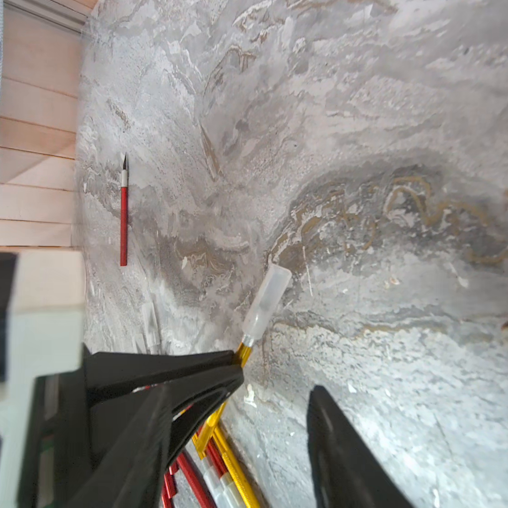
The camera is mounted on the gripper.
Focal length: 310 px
Could you tell me how far to the left or right the lone red knife at (124, 216) is from the fingers? Tell me briefly.
From here, 156 millimeters left.
After going 400 millimeters forward, am I still short of the lone red knife at (124, 216)?
no
